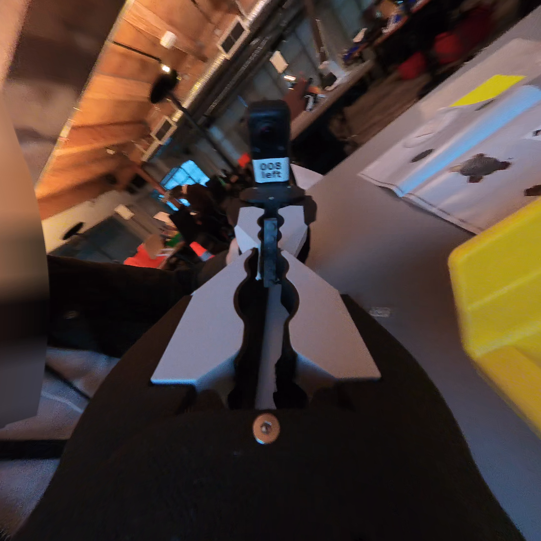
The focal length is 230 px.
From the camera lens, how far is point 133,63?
4336 mm

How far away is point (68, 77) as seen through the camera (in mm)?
2340

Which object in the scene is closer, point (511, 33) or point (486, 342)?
point (486, 342)

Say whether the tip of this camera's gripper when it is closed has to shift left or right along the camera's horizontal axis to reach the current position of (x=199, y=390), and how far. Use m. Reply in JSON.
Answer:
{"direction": "left", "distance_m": 0.018}

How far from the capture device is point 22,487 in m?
0.21

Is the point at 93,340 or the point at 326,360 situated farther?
the point at 93,340

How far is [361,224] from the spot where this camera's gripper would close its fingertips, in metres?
0.24

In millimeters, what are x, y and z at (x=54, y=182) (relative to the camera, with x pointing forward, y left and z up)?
(4555, 4334, 1761)

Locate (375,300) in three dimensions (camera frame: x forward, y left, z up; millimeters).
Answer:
(229, -106, -30)

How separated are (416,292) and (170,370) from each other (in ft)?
0.70

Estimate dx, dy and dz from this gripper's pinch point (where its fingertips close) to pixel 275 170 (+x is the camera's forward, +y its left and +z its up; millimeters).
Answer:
(108, -7, 102)

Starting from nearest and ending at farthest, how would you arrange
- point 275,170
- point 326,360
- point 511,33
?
point 326,360 → point 275,170 → point 511,33

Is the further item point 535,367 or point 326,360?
point 535,367

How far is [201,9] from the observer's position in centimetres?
459.5

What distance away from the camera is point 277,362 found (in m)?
0.26

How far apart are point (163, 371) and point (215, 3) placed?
24.306ft

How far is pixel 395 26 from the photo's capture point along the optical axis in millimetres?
2871

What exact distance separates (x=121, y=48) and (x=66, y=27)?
239.7 cm

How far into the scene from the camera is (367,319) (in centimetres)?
8.4

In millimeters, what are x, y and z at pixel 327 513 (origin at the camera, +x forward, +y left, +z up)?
(39, -10, -42)

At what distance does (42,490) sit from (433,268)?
1.388ft

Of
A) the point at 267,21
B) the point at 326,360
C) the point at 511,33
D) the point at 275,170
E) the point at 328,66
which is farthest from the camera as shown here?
the point at 267,21

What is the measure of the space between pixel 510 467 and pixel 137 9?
5.24 meters

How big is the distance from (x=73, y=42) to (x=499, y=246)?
356.8cm

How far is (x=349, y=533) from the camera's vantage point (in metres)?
0.04

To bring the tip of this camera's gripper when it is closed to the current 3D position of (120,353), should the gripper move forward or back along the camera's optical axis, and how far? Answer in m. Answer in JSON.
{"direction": "forward", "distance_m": 0.174}

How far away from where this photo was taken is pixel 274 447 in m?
0.05
